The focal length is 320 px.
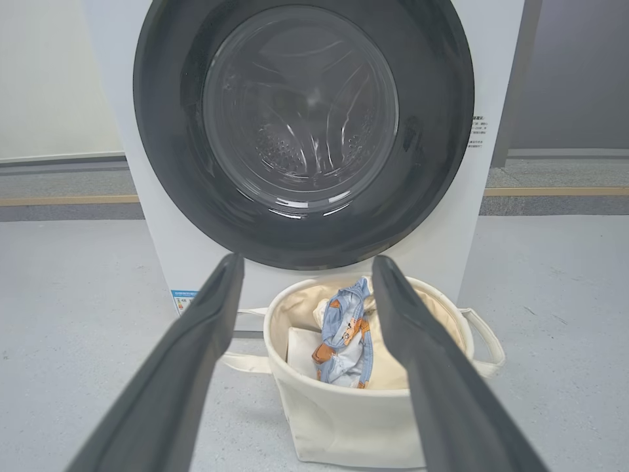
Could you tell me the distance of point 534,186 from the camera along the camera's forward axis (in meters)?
1.218

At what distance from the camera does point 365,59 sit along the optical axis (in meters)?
0.443

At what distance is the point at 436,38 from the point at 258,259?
17.31 inches

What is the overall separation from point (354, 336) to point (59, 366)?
71.0 cm

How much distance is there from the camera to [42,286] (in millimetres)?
1018

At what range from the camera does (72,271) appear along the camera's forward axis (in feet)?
3.577

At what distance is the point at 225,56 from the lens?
1.524ft

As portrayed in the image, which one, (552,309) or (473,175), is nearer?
(473,175)

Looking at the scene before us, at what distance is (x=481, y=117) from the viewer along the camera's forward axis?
18.50 inches

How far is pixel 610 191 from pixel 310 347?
1.360m

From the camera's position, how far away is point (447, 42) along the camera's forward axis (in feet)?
1.309

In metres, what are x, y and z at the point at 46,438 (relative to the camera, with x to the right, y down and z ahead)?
(-0.503, 0.380, 0.583)

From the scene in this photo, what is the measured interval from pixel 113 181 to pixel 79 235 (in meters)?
0.279

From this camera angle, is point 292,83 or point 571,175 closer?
point 292,83

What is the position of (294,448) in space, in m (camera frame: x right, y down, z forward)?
(-0.034, 0.364, 0.548)

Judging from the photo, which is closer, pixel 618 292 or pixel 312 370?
pixel 312 370

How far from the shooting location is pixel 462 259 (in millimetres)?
601

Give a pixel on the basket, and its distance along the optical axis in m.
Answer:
(352, 419), 0.439 m
